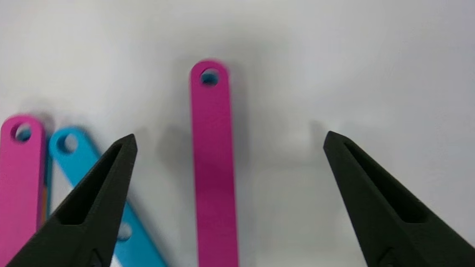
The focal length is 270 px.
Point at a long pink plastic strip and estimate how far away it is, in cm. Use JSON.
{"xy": [210, 96], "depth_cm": 13.3}
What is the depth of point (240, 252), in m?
0.142
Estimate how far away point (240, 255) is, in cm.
14.2
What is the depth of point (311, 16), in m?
0.152
